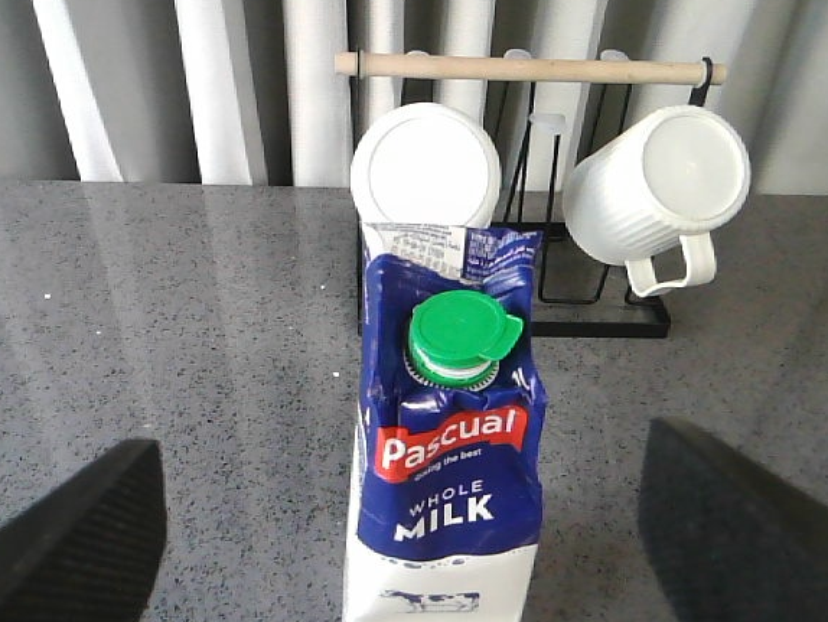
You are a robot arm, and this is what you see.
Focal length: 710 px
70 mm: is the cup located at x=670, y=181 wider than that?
Yes
